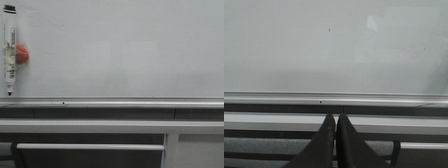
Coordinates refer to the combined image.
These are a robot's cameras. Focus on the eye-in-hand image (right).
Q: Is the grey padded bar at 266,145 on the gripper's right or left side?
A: Left, that's it.
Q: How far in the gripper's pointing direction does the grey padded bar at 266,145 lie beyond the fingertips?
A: 11.2 cm in the pointing direction.
